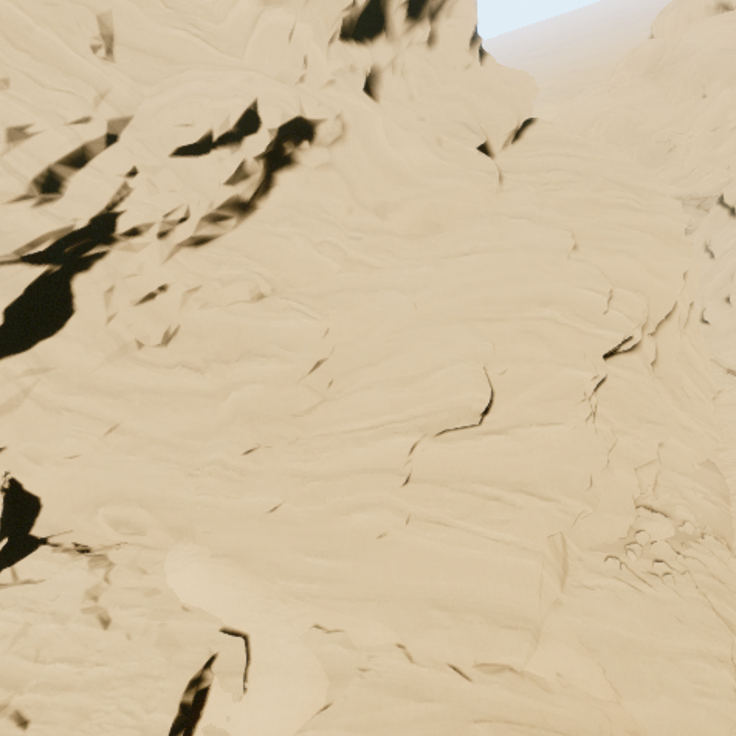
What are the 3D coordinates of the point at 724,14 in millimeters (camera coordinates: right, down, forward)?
(52800, -52419, 69963)

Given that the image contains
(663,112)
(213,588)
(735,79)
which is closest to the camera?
(213,588)

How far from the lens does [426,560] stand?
17.1 meters

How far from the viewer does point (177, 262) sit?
67.1 feet

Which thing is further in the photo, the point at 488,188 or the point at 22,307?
the point at 488,188

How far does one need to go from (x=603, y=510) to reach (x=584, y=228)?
479 inches

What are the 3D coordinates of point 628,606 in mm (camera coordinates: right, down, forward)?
(8835, 8032, 17258)

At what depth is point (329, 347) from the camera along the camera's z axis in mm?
20029

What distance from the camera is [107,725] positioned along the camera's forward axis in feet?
47.7

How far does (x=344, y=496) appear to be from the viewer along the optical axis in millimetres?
18034

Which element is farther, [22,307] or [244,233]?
[244,233]

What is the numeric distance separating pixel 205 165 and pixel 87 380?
9.89 metres

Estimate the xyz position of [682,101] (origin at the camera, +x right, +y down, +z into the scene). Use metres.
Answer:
(42.40, -36.02, 64.41)

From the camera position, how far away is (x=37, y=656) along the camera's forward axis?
52.5ft

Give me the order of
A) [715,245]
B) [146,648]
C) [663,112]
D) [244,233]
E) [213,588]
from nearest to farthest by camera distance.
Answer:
[146,648], [213,588], [244,233], [715,245], [663,112]

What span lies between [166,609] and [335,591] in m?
5.80

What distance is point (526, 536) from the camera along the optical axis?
1719cm

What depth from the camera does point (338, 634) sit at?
1614cm

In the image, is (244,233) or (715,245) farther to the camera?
(715,245)

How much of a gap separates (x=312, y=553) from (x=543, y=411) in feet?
31.7

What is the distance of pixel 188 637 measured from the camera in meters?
16.5

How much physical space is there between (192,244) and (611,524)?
20150mm

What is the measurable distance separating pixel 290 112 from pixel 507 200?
33.9 feet
